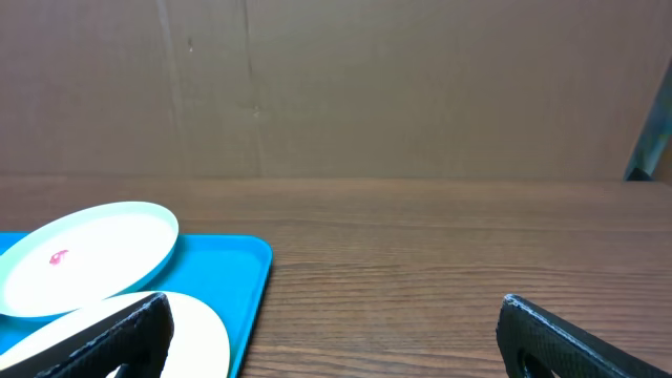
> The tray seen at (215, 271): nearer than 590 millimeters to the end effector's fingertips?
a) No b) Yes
b
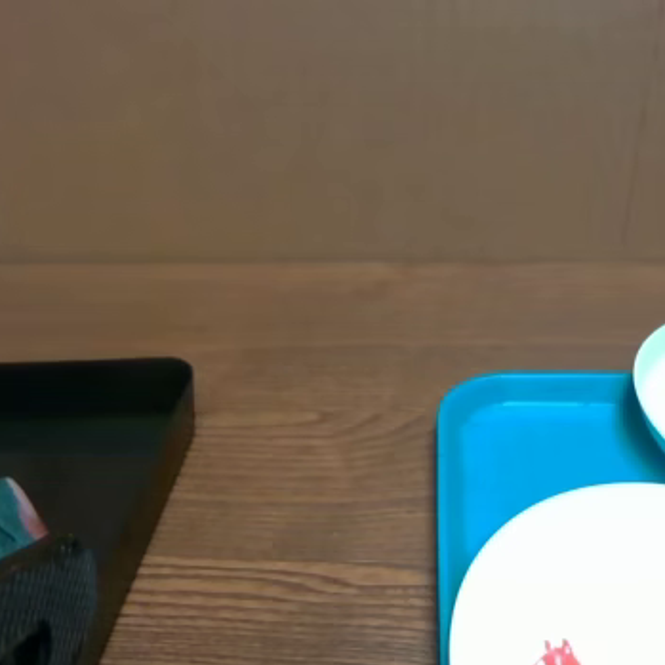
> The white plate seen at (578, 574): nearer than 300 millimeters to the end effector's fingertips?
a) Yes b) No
a
